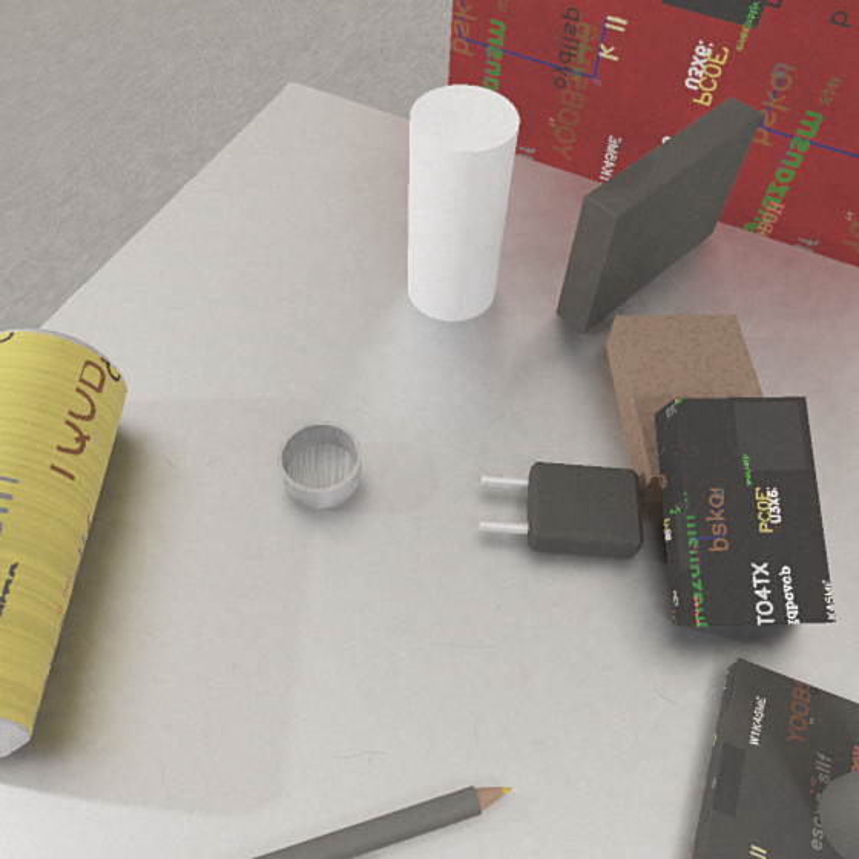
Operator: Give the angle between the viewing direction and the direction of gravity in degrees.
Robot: 34
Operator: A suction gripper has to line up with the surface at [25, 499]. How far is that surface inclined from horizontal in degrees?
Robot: 39
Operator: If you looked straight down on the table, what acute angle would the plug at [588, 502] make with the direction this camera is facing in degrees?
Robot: 88
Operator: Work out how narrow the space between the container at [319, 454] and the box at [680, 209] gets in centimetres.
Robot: 11.5
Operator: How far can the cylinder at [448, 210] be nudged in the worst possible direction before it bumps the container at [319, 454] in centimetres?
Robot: 7.7
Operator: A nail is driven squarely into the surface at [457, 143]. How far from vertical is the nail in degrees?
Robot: 1
